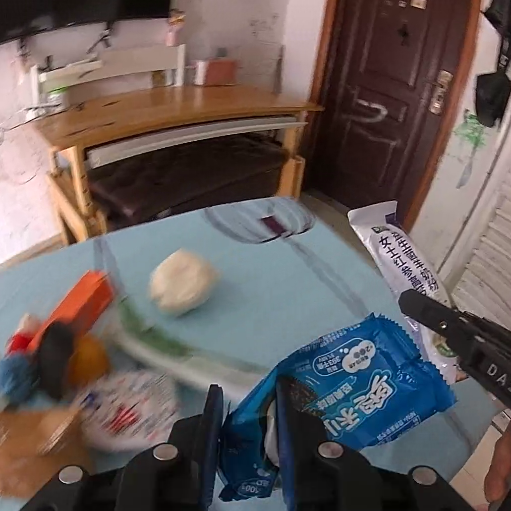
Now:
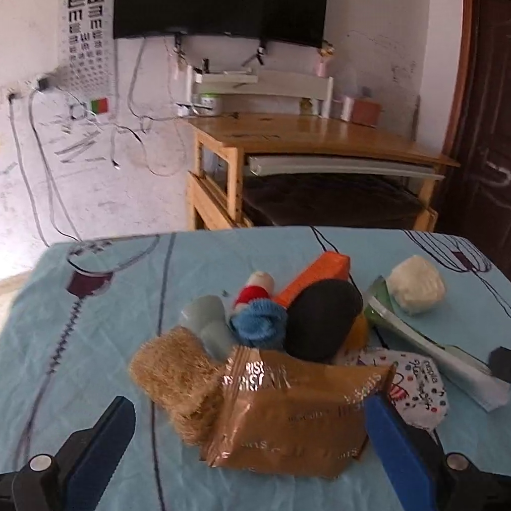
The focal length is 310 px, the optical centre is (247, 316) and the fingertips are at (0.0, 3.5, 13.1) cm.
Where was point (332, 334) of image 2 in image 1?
[55, 378]
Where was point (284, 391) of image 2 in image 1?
out of view
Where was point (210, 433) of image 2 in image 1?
out of view
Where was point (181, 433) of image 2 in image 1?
out of view
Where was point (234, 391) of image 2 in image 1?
out of view
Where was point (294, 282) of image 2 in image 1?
[48, 320]
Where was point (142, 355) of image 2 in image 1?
out of view
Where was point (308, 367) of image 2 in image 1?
[27, 419]
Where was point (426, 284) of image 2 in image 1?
[182, 283]
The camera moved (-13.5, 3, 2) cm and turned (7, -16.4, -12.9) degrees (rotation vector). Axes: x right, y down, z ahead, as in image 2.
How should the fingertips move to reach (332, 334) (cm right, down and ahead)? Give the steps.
Match in image 1: (55, 378)
Lens distortion: too large to triangulate
Estimated depth ≈ 18.7 cm
Right of the camera = (x − centre x) × depth ÷ focal length = (332 − 247) × 18.7 ÷ 310 = 5.1 cm
Down from the camera = (y − centre y) × depth ÷ focal length = (334 − 316) × 18.7 ÷ 310 = 1.1 cm
Offset = (right, down, depth) − fingertips = (5.1, 1.1, 18.7) − (0.0, 3.5, 13.1) = (5.1, -2.4, 5.6) cm
Is that point where the fingertips would close? no
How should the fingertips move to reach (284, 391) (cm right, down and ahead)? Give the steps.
Match in image 1: out of view, so can't triangulate
Estimated depth ≈ 13.8 cm
Right of the camera = (x − centre x) × depth ÷ focal length = (284 − 247) × 13.8 ÷ 310 = 1.6 cm
Down from the camera = (y − centre y) × depth ÷ focal length = (391 − 316) × 13.8 ÷ 310 = 3.3 cm
Offset = (right, down, depth) − fingertips = (1.6, 3.3, 13.8) − (0.0, 3.5, 13.1) = (1.6, -0.2, 0.7) cm
Is that point where the fingertips would close? maybe
